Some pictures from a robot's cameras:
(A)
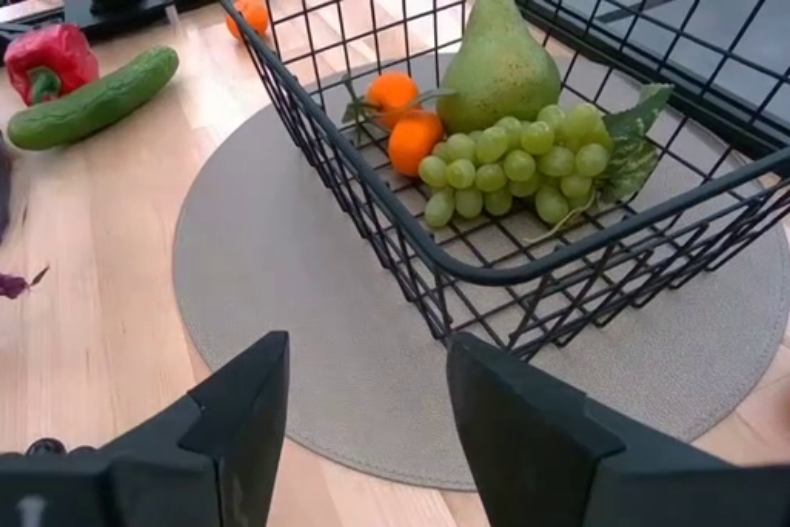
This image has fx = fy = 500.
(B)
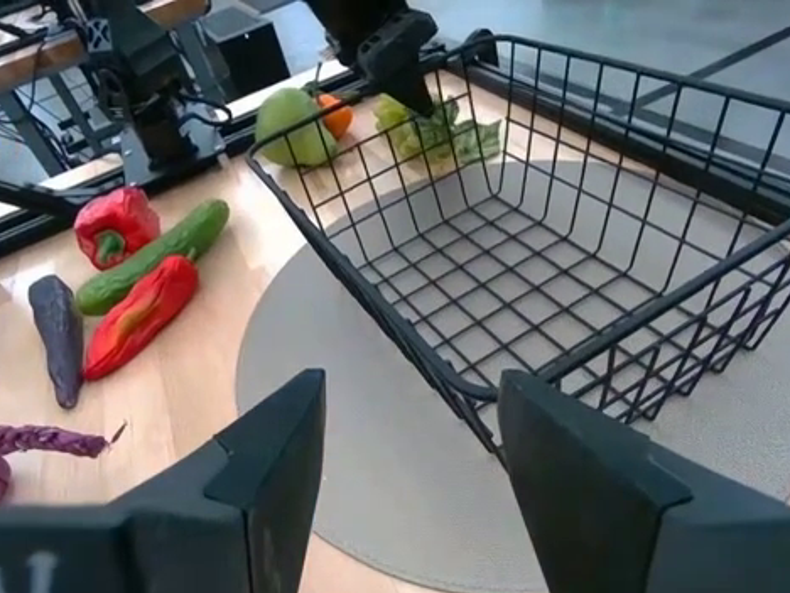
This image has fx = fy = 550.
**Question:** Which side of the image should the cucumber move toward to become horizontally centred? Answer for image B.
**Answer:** Right

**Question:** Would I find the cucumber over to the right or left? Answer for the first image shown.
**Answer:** Left

